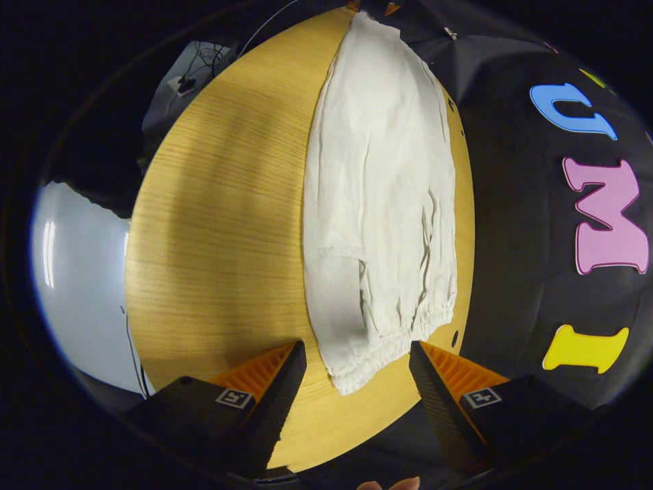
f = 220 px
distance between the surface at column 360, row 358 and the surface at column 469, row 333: 64.7 cm
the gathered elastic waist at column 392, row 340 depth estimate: 19.3 cm
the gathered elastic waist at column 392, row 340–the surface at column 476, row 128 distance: 91.2 cm
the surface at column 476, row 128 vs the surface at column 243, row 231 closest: The surface at column 243, row 231
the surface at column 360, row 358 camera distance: 16.3 cm
